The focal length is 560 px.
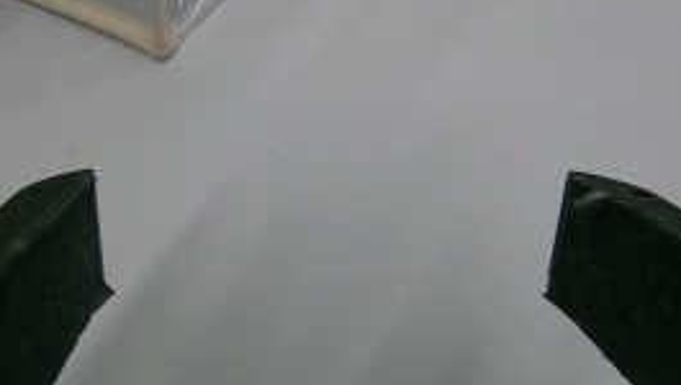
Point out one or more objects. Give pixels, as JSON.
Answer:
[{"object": "clear bag", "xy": [163, 47]}]

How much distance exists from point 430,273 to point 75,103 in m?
0.154

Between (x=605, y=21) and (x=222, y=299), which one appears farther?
(x=605, y=21)

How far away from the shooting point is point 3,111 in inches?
8.47

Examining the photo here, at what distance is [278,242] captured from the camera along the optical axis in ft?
0.608

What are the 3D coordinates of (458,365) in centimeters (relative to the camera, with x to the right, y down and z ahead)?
(3.3, 4.9, 16.5)

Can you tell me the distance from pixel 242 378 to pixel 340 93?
11.2cm

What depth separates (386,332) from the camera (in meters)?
0.170

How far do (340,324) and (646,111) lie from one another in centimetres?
13.6

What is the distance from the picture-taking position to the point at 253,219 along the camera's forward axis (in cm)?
19.0

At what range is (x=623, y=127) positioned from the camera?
209 millimetres

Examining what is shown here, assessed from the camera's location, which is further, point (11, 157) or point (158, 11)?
point (158, 11)

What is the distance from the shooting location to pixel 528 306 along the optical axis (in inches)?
6.86

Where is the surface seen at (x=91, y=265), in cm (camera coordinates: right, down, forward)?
(-4.1, 1.2, 8.9)

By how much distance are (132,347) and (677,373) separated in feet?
0.459

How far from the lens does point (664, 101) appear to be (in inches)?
8.44

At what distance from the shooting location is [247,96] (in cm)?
21.9

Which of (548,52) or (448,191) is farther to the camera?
(548,52)
